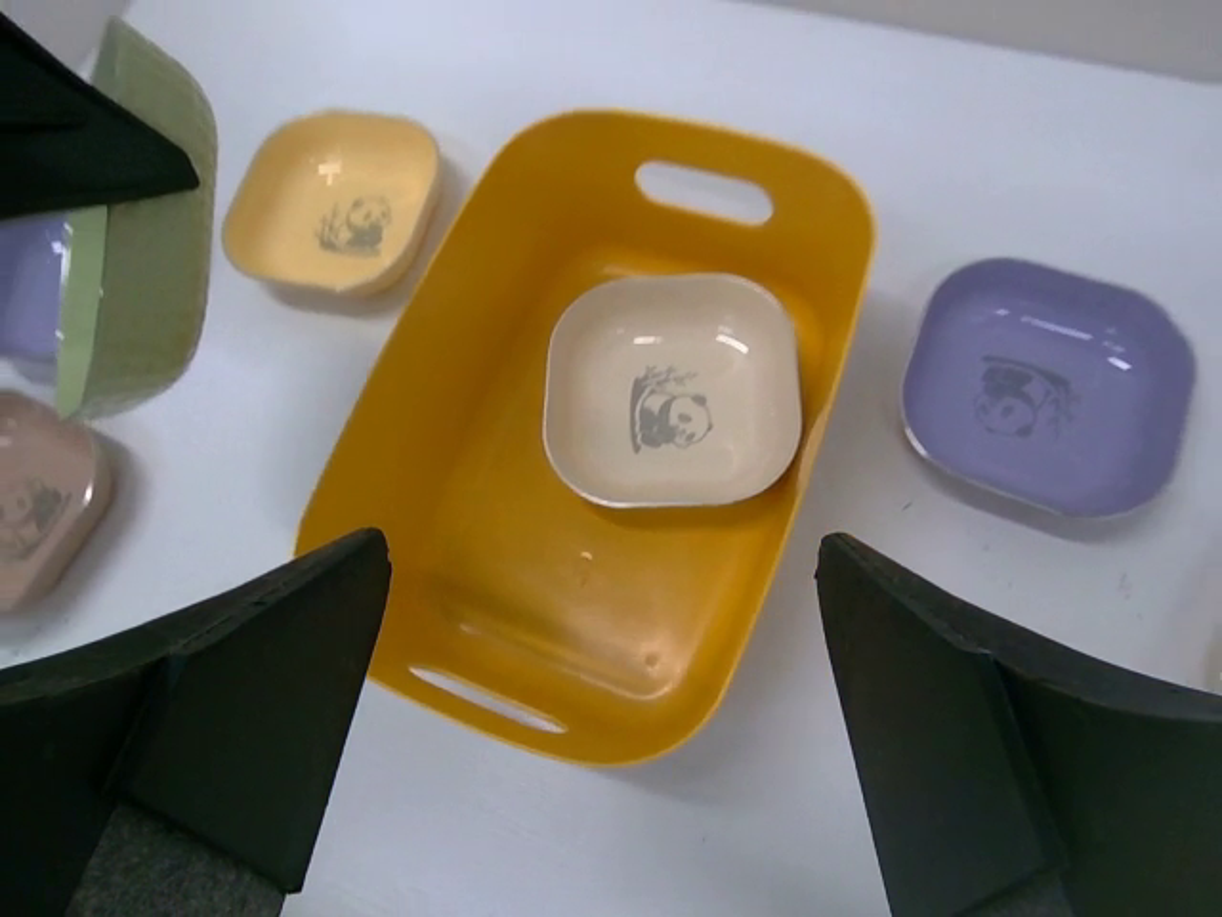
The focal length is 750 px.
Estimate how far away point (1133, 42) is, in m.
0.500
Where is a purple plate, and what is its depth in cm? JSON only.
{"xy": [1051, 381], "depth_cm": 43.9}
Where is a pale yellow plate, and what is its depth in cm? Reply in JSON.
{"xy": [337, 195], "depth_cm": 55.2}
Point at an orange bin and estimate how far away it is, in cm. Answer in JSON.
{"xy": [566, 625], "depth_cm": 42.2}
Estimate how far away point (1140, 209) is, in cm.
47.2
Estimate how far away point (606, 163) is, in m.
0.429
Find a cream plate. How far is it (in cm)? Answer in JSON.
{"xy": [673, 409], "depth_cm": 45.3}
